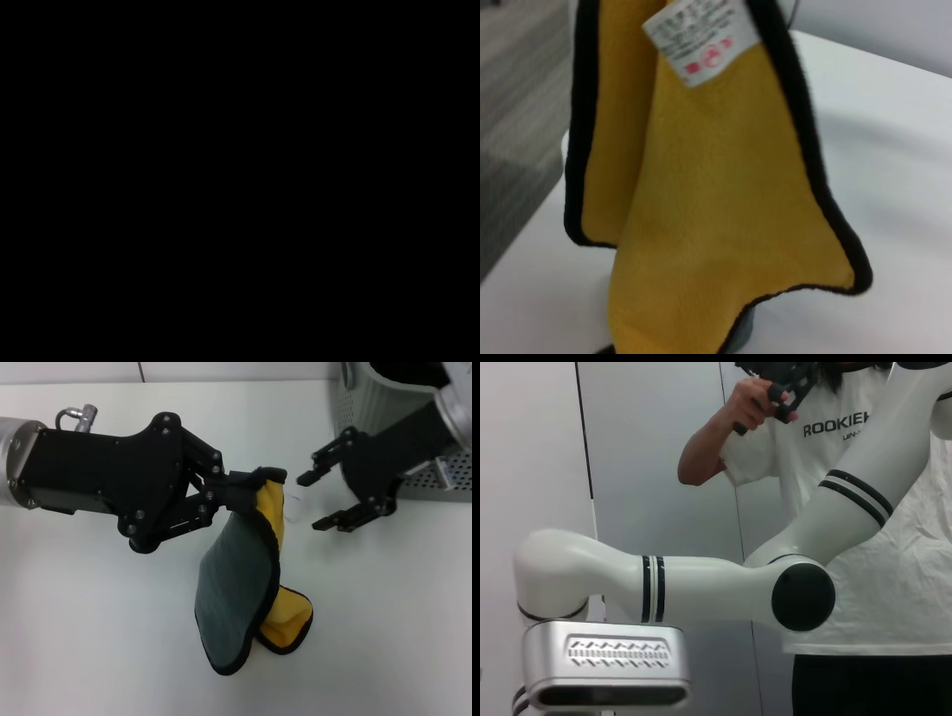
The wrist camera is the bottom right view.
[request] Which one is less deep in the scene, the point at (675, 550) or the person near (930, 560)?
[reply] The person near (930, 560)
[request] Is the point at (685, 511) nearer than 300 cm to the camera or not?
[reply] Yes
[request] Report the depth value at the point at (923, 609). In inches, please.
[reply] 33.9 in
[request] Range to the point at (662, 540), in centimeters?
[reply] 142.0 cm
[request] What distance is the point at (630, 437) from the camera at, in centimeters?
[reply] 142.1 cm
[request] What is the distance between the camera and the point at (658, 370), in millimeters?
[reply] 1452 mm
